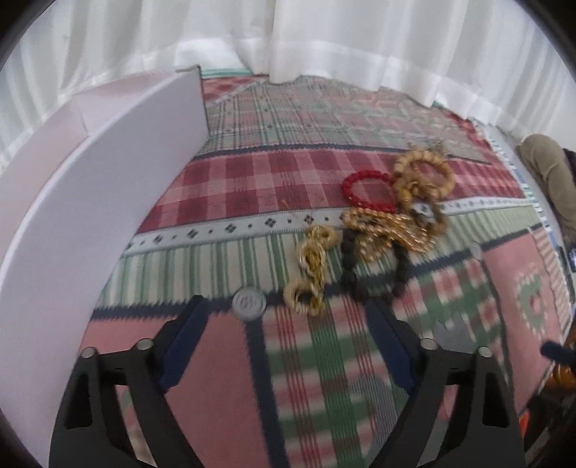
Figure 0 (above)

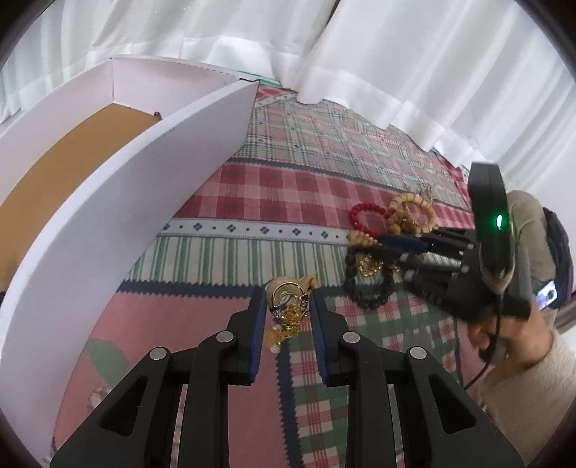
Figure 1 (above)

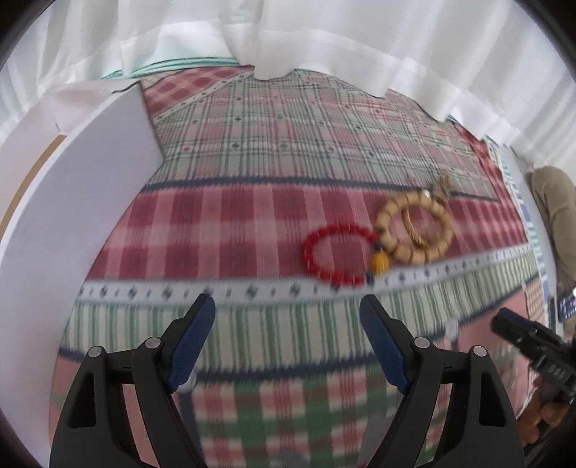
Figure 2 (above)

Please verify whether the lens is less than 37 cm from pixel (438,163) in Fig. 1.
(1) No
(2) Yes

1

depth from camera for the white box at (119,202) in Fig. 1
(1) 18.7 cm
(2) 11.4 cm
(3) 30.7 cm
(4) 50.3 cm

2

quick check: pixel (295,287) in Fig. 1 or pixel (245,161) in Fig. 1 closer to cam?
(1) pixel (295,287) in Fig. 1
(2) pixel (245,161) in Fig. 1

1

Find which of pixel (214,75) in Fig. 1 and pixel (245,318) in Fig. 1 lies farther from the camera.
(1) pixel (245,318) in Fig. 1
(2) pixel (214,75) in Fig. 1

2

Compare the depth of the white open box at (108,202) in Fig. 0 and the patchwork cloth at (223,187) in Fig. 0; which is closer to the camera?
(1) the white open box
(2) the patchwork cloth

1

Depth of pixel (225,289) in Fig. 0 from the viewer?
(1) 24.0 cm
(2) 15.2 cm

2

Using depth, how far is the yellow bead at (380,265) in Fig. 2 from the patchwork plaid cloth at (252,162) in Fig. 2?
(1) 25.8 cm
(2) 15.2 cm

2

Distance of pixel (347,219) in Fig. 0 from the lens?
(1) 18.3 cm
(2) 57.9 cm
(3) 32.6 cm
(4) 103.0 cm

1

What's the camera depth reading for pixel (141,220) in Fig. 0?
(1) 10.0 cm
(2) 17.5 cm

2

